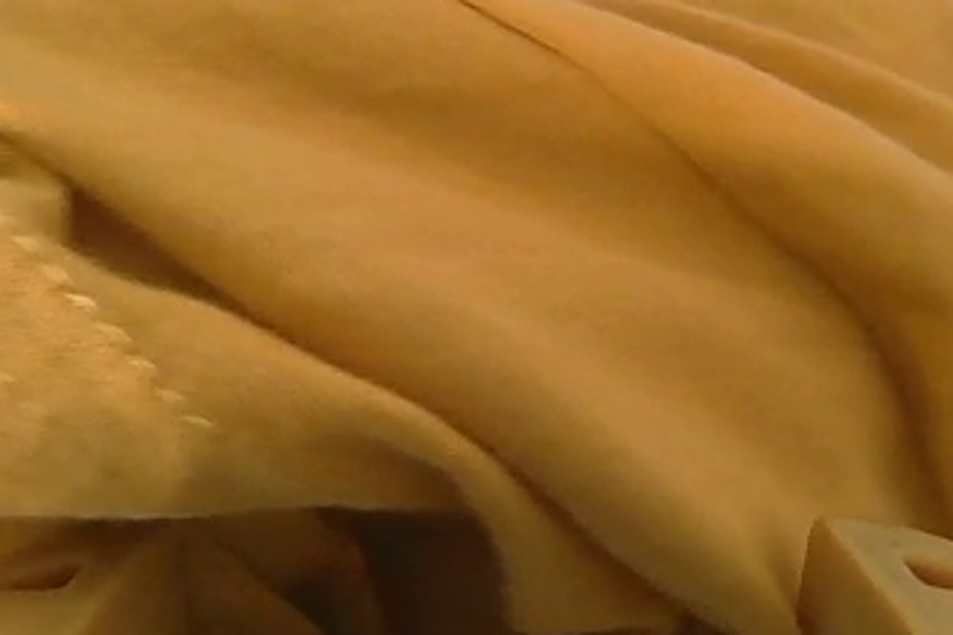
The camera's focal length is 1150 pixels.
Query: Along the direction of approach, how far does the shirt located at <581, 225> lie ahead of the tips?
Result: 2.0cm
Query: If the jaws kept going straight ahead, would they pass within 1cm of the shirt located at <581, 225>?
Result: nope
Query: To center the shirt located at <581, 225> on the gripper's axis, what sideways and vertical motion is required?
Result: 0.8cm right, 2.1cm up
